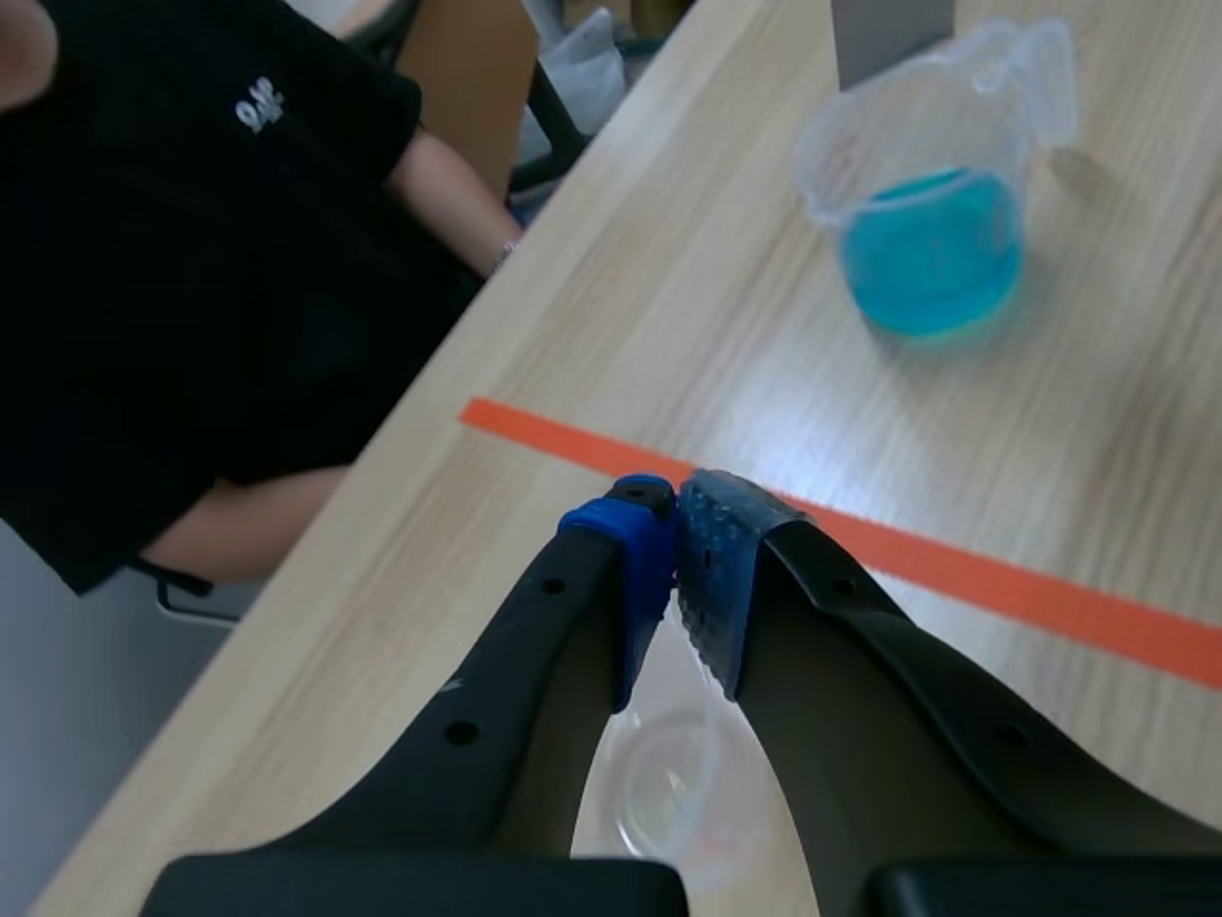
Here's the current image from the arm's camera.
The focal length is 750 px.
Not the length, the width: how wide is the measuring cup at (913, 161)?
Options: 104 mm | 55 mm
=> 104 mm
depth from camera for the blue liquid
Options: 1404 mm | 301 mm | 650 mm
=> 301 mm
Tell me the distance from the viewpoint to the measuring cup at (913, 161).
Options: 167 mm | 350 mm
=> 350 mm
